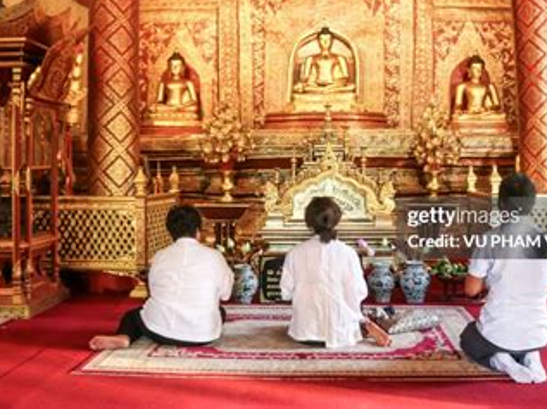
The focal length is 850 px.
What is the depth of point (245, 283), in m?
6.109
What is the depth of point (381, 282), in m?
6.184
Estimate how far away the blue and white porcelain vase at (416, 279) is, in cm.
612.5
